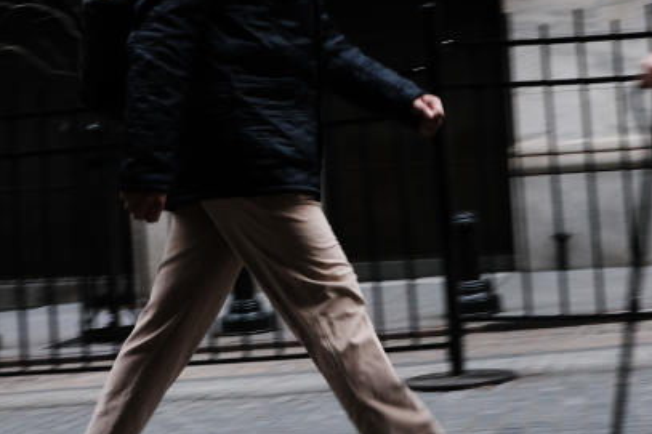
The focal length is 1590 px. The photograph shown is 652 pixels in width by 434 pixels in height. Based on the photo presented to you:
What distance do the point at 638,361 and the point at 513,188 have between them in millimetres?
9329

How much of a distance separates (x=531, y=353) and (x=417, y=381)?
4.87 ft

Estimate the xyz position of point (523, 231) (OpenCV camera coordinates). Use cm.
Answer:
(185, 13, 1534)

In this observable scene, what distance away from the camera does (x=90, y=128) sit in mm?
8331

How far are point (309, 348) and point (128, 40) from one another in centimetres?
87

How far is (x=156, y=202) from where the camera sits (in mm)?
3664

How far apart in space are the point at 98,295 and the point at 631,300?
8.59 meters

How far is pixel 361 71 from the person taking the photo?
163 inches

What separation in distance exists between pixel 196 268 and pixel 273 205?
36 cm

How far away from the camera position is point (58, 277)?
678 inches

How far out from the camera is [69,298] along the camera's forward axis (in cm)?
1683

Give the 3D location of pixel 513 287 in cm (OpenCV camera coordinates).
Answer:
(169, 63, 1479)

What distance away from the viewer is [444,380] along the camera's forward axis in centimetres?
698

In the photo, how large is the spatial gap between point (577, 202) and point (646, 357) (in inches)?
338

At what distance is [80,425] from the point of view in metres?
6.76

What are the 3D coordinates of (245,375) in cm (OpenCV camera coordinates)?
(-41, 81, 828)

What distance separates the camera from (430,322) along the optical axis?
11315mm

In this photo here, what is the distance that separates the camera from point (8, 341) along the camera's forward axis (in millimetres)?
12391
